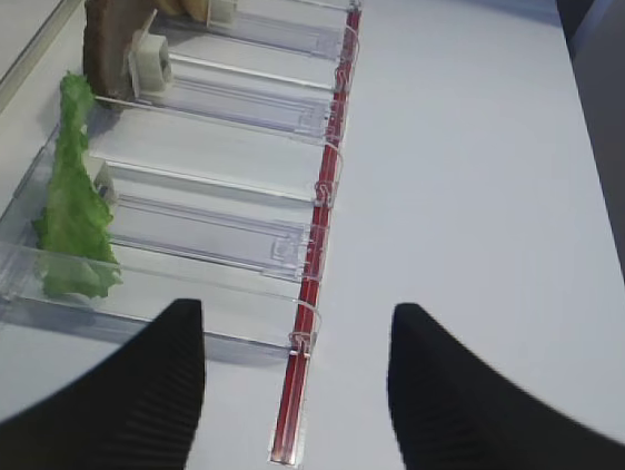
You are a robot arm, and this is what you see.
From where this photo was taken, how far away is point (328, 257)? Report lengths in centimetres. 33.8
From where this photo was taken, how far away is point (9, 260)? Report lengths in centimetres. 30.7
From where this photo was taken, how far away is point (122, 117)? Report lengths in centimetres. 38.0
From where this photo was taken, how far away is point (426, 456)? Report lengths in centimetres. 9.5
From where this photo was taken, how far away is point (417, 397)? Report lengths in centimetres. 10.0
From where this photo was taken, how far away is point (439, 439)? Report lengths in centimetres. 8.8
